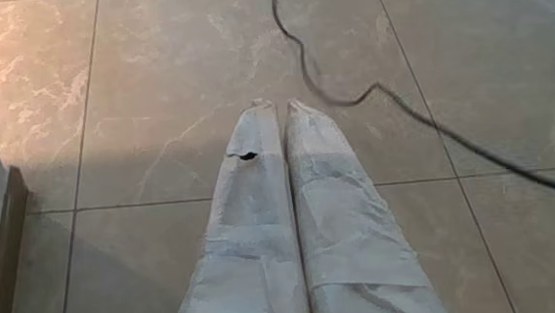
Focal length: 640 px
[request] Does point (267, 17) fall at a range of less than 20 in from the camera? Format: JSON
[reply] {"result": false}
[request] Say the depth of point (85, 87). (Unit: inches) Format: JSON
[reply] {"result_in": 45.9}
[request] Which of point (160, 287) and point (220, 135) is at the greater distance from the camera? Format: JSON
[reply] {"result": "point (220, 135)"}
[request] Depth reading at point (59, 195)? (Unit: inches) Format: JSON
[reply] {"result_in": 38.9}
